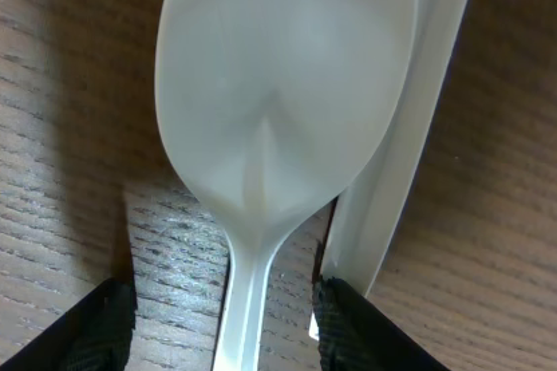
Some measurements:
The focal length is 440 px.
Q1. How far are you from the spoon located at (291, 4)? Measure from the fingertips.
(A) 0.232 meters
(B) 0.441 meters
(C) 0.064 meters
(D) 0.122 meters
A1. C

